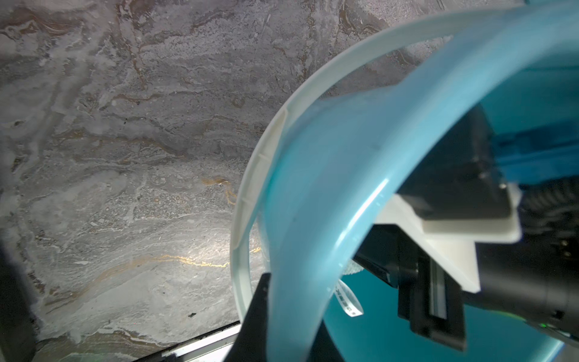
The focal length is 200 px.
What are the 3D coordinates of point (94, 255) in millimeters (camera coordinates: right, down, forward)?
(-186, 74, 196)

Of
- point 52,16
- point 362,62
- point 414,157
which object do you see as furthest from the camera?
point 52,16

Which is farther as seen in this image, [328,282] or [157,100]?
[157,100]

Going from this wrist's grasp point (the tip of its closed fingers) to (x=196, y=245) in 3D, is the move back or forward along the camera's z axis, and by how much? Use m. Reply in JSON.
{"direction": "forward", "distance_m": 0.124}

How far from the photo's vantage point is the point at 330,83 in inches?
4.64

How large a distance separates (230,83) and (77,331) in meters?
0.28

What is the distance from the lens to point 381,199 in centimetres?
5.6

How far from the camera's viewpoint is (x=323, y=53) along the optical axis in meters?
0.25

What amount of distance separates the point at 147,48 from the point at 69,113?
0.290 feet

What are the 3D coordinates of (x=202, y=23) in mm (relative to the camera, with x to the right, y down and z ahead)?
(-86, -145, 207)

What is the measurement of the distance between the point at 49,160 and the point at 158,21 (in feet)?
0.51

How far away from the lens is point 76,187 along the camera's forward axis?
0.19 m

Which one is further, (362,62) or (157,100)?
(157,100)

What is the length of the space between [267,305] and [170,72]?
0.724ft

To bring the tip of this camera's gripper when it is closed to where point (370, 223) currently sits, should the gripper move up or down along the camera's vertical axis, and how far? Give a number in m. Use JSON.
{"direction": "up", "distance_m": 0.038}

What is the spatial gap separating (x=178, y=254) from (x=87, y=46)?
0.660 feet

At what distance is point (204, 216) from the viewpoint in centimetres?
22.0

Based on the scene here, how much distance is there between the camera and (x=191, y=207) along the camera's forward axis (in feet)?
0.71

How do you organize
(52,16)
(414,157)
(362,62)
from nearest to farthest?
(414,157) < (362,62) < (52,16)

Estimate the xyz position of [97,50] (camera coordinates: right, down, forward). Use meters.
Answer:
(-0.172, -0.105, 0.184)

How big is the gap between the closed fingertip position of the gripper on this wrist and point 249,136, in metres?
0.17

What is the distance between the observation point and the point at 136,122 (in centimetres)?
19.7

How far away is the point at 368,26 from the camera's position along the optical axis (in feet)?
0.88

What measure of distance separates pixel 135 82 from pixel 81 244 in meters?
0.15

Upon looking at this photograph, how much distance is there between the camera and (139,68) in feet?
0.64

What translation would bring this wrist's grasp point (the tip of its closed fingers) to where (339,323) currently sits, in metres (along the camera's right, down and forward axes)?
(0.048, 0.077, 0.090)
